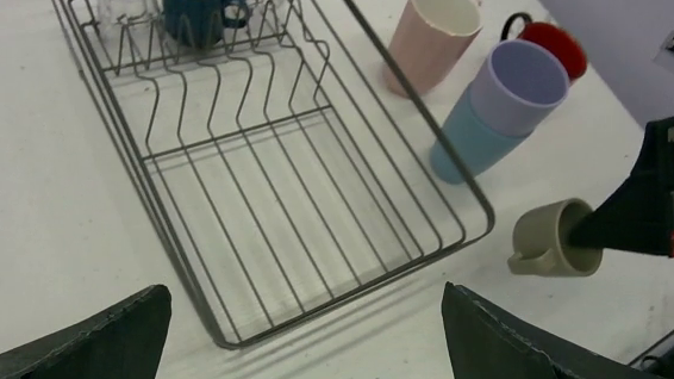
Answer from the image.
- quick check: the rack at (292, 197) left or right of the tool tip
[a] left
[b] right
- a
- Would you say the pale pink cup at (413, 47) is left or right of the gripper?
[a] left
[b] right
- b
- Is the gap between the fingertips and the light blue cup at (480, 145) smaller than 600 mm?
[a] No
[b] Yes
- b
- Exercise: find the lateral displacement from the fingertips to the blue mug at (197, 20).
[a] left by 118 mm
[b] right by 118 mm
- a
- How much further along its pointing direction must the tool tip go to reach the level of the pale pink cup at (413, 47)?
[a] 220 mm
[b] 120 mm
[c] 404 mm
- c
